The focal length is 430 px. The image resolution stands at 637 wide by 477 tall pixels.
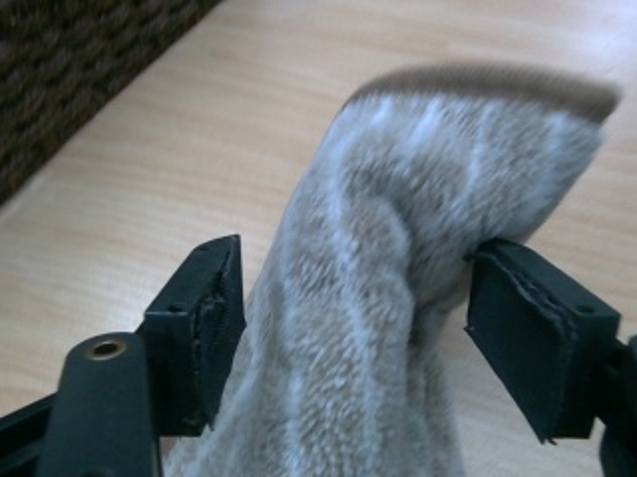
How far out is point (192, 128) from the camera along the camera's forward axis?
0.770 feet

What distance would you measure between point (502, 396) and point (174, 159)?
18.2 centimetres

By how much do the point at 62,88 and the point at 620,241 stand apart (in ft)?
0.910

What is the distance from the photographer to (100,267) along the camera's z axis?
184mm

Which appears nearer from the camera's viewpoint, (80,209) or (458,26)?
(80,209)

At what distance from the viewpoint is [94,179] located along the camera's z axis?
0.213 m

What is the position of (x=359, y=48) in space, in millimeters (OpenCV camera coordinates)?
(26, -123, 279)

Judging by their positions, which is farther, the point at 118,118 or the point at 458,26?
the point at 458,26

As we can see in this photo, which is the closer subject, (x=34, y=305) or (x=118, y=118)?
(x=34, y=305)

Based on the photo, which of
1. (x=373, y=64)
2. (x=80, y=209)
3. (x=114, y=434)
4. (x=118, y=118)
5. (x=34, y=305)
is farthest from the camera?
(x=373, y=64)

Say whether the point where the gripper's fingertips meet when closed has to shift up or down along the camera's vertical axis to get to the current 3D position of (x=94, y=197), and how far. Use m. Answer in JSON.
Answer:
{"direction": "up", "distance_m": 0.026}

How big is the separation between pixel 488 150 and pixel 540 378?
0.043 metres

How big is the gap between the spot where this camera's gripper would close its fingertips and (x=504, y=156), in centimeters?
4.5

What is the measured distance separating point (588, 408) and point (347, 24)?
11.28 inches

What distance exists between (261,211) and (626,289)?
15.9cm

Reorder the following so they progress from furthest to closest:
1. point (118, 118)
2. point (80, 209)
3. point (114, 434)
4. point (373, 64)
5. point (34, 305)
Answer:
1. point (373, 64)
2. point (118, 118)
3. point (80, 209)
4. point (34, 305)
5. point (114, 434)

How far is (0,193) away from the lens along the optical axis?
20.3 cm

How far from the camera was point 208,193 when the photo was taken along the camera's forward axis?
20.8 cm

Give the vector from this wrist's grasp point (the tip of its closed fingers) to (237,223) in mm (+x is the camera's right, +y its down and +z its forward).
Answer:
(-46, -13, 85)

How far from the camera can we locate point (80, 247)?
7.49 inches

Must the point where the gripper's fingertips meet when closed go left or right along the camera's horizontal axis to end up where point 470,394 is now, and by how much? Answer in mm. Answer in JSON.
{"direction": "right", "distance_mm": 45}

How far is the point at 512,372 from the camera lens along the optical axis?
8.4 cm

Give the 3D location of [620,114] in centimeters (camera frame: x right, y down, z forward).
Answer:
(17.0, -7.0, 24.1)

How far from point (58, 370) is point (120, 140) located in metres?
0.124

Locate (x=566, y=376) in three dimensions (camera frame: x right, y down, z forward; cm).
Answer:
(4.0, 2.2, 7.0)

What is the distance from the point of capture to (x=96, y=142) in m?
0.229

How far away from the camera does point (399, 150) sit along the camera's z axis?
86 mm
